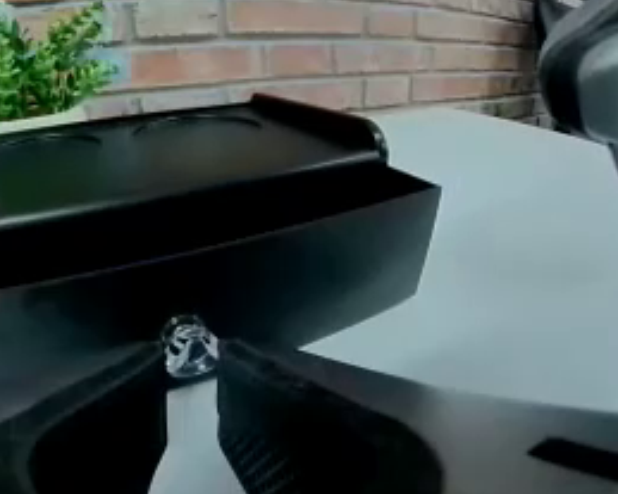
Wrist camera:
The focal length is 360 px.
In this image, the depth of the spot at (301, 82) is roughly fifty-one centimetres.
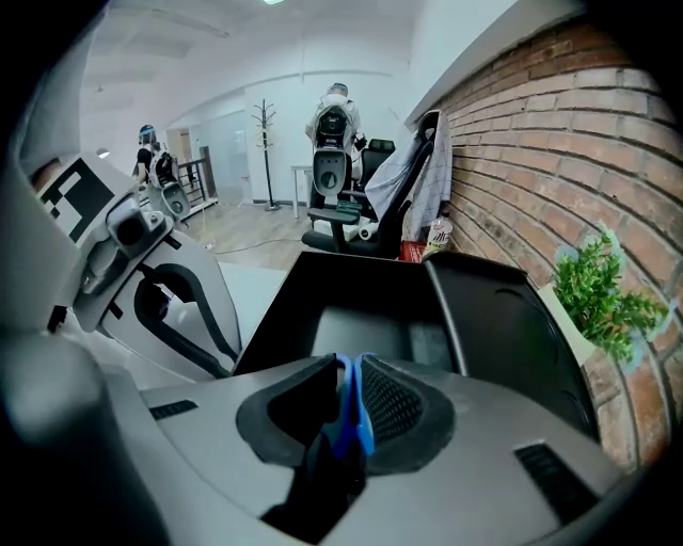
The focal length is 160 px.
In this image, the depth of the spot at (200, 237) is roughly one hundred sixty-seven centimetres.
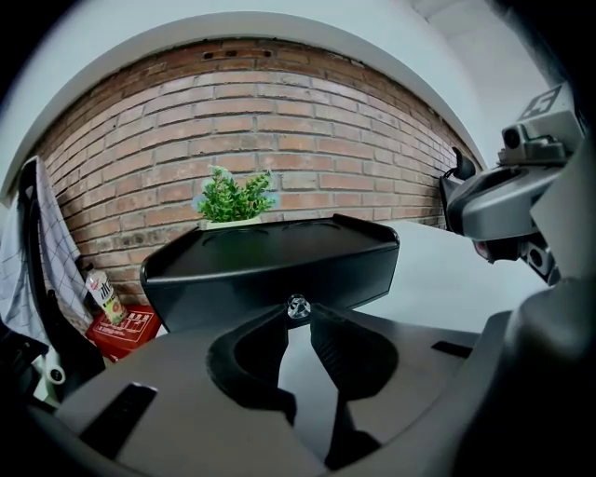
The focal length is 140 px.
In this image, the depth of the spot at (345, 141) is roughly forty-two centimetres.
